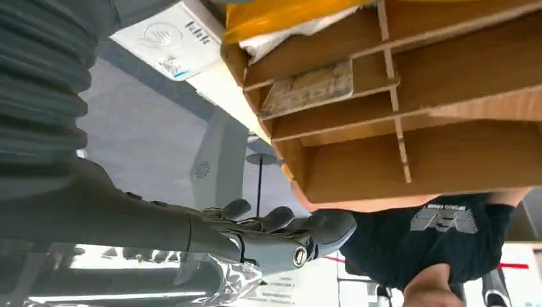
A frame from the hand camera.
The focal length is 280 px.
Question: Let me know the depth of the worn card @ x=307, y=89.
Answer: 15.8 cm

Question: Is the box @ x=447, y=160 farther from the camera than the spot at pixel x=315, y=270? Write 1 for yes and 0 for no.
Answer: 0

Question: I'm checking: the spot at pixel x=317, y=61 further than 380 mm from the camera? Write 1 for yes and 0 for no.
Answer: 0

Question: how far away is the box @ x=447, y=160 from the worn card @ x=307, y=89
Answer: 15.1 cm

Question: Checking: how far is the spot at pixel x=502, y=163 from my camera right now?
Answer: 21.0 cm

